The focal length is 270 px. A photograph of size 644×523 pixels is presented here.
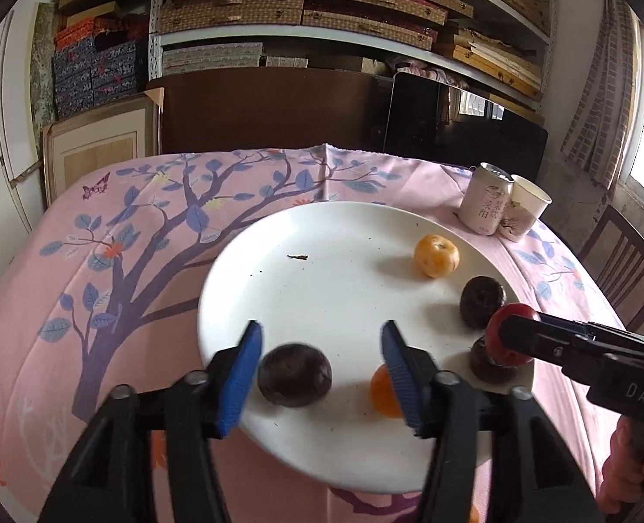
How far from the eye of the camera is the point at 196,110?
796 millimetres

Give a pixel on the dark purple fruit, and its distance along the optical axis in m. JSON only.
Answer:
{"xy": [293, 381], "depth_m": 0.114}

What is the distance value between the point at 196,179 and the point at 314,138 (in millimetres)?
734

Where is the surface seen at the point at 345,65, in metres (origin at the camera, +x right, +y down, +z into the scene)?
(0.095, -0.792, 0.866)

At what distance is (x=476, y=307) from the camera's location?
18.9 centimetres

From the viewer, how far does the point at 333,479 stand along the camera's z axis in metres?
0.089

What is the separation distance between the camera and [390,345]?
0.341 feet

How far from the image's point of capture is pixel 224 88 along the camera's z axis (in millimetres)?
775

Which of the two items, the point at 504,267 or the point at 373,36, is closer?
the point at 504,267

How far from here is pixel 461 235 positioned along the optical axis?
31.9cm

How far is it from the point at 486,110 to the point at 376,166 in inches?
35.03

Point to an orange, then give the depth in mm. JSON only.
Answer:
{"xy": [383, 392], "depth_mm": 127}

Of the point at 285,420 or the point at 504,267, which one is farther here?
the point at 504,267

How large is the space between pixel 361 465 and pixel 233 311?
0.423 feet

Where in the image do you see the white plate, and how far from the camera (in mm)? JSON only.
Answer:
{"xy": [324, 279], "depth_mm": 227}

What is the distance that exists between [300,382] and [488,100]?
1255 millimetres

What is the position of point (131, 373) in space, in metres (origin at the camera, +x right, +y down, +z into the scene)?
(-0.132, 0.078, 0.138)

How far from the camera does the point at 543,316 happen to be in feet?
0.425

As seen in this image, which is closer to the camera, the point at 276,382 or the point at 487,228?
the point at 276,382

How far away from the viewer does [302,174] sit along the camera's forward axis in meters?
0.362
